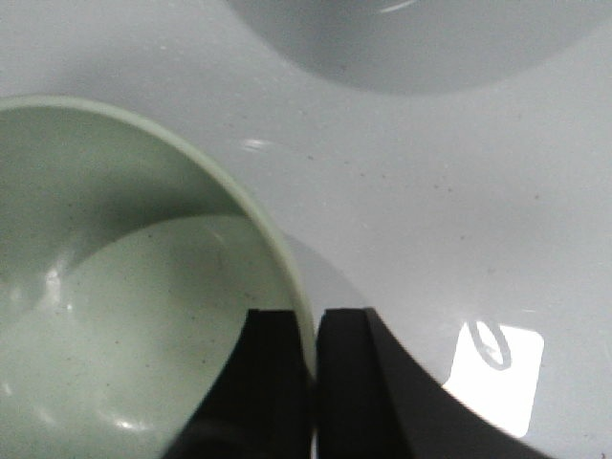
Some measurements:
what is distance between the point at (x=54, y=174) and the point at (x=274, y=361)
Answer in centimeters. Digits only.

9

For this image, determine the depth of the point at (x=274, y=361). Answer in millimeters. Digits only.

91

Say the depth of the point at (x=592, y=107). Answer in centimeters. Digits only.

16

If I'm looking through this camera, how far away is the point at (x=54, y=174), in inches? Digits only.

6

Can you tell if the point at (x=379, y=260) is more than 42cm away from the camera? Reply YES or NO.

NO.

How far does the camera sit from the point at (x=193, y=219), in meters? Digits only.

0.15

